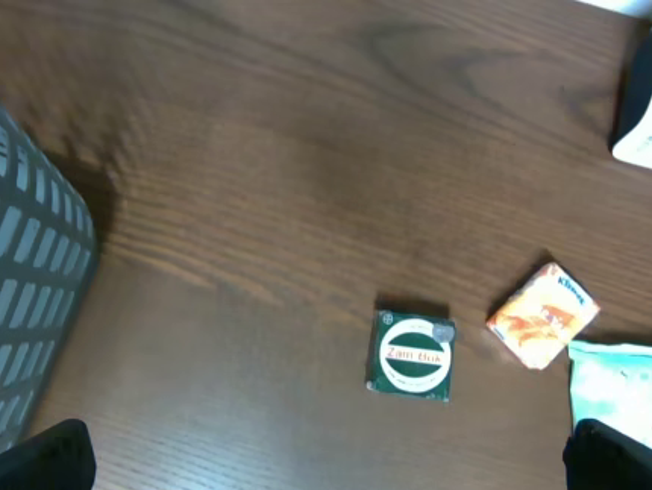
Suppose another picture is butted against this photo's left edge. Is the green packet at <640, 387> nearer that shared border than the opposite edge? Answer: no
With x growing to the right, is centre_x minus the orange packet at <549, 311>'s x greater than zero? Answer: no
